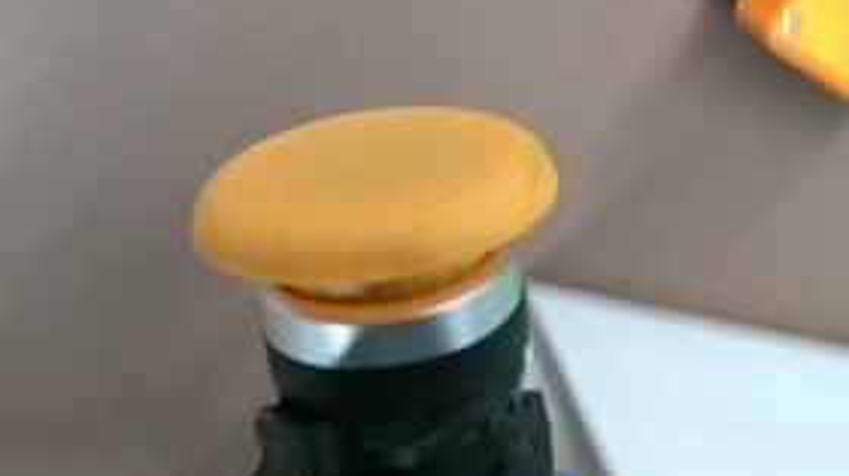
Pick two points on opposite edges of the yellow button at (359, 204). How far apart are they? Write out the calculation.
True size ≈ 3.9 cm
Edge pixels: (191, 218), (554, 188)
Apparent size = sqrt((554 - 191)^2 + (218 - 188)^2) = 364 px
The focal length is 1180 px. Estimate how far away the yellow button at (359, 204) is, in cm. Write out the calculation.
Depth = focal length * true size / apparent size = 1180 * 3.9 / 364 = 12.6 cm
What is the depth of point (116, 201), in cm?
43.5
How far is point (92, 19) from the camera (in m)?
0.405
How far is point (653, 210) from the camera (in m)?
0.479
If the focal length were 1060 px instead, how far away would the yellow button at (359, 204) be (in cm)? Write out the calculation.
Depth = focal length * true size / apparent size = 1060 * 3.9 / 364 = 11.4 cm
